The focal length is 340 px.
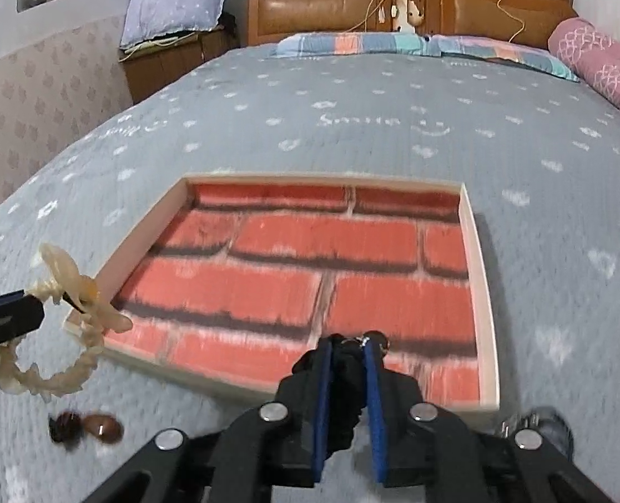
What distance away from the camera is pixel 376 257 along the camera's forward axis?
297 millimetres

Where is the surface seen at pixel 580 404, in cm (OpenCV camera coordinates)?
(18.3, 10.6, 16.4)

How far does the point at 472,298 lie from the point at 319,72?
90.3cm

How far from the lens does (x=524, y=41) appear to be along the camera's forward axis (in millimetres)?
1170

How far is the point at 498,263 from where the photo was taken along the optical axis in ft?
0.909

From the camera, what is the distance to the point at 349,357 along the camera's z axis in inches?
4.38

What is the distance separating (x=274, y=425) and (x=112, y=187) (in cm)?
53.8

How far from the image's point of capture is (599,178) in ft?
1.227

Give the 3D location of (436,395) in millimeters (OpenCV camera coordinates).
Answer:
(79, 92, 194)

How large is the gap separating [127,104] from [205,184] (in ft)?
6.022

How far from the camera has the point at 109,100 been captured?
1569mm

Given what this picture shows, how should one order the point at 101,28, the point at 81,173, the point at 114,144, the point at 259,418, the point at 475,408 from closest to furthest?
the point at 259,418, the point at 475,408, the point at 81,173, the point at 114,144, the point at 101,28

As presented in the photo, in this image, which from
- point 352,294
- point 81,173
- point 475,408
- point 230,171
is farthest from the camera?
point 81,173

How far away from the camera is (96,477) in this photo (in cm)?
16.5

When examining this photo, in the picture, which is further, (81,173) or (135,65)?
(135,65)

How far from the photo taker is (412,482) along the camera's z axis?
0.189 ft

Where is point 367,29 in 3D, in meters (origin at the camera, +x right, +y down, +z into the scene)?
(0.252, -1.087, 1.398)

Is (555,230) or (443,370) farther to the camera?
(555,230)

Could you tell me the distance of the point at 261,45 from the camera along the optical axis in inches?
61.46

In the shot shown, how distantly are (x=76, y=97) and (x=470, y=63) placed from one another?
184.1 cm

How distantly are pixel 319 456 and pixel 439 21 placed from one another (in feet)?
5.933

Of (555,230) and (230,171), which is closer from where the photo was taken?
(555,230)

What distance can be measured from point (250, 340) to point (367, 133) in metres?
0.394
